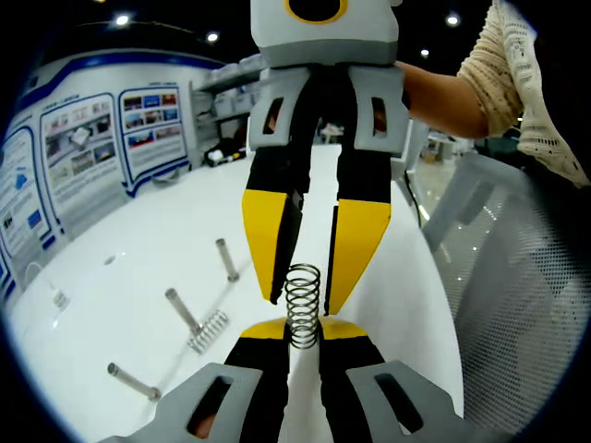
Q: Where in the image can you see a pin?
A: column 226, row 259
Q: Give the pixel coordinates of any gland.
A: This photo doesn't show any gland.
Q: The spot at pixel column 141, row 212 to the spot at pixel column 275, row 84, how far, in cm? Round it.
A: Roughly 70 cm
Q: What's the range from the camera to the tape measure at pixel column 382, row 265, in cm? Round it.
A: I can't tell, because I don't see any tape measure.
